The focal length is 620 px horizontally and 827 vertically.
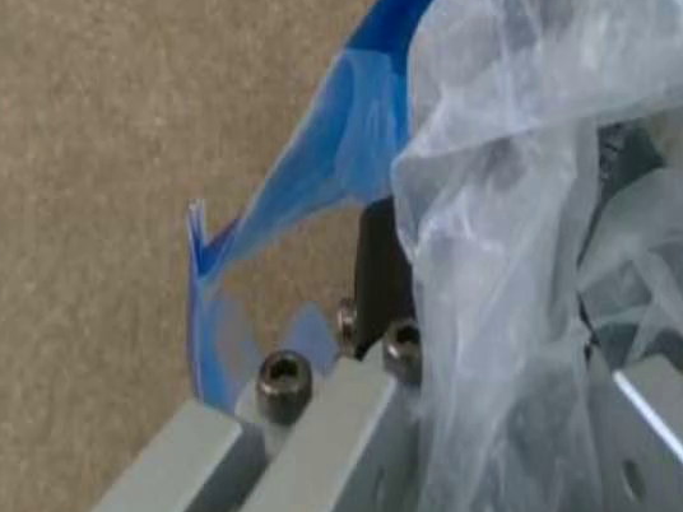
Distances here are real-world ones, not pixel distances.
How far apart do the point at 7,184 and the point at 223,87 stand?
0.436ft

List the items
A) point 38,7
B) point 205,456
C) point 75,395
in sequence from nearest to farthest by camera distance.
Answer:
point 205,456 < point 75,395 < point 38,7

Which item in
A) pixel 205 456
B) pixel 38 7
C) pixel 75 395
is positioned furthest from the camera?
pixel 38 7

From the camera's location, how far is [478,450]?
0.096 metres

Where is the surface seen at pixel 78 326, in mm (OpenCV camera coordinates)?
(-147, 29, 363)

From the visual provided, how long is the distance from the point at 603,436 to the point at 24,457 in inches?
13.11

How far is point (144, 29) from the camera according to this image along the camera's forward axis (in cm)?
40.4

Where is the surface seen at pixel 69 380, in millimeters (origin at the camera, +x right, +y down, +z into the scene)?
(-148, 50, 357)

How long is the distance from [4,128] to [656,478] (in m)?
0.399

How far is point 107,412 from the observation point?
35.4cm

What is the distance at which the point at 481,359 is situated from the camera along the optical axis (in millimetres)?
98

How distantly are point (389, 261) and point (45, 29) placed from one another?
35.8cm

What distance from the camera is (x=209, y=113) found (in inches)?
15.51

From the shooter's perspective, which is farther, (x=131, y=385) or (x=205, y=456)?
(x=131, y=385)

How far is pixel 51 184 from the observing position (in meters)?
0.379

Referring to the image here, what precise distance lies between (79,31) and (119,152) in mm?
70

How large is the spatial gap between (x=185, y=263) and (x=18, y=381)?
0.325 feet

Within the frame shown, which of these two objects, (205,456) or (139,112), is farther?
(139,112)

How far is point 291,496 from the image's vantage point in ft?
0.245

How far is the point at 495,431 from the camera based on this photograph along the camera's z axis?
9.6 cm

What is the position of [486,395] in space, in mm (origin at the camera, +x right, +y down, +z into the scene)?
(23, 16, 97)

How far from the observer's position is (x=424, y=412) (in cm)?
10.1

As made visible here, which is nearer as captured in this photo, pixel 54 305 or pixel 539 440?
pixel 539 440
